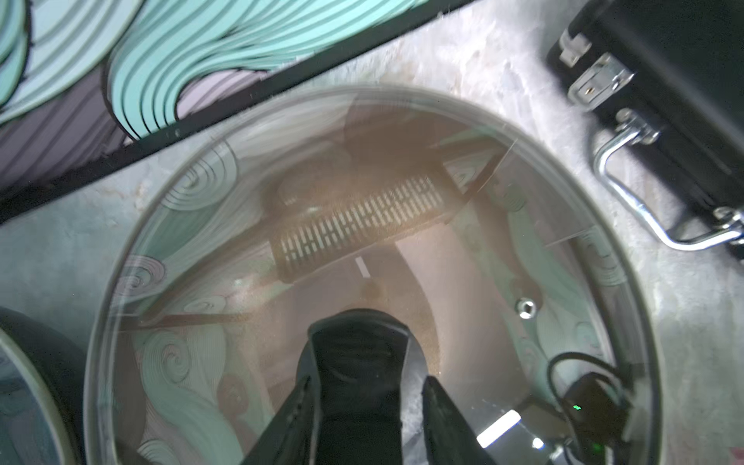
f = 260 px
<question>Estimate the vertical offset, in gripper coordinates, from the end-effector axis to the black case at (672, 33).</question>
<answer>128 mm up</answer>
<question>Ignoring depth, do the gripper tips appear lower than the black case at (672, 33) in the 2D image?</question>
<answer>yes</answer>
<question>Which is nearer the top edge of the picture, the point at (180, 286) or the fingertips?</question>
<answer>the point at (180, 286)</answer>
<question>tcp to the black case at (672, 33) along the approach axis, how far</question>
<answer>174 mm</answer>
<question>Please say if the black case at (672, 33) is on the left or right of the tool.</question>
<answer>right</answer>
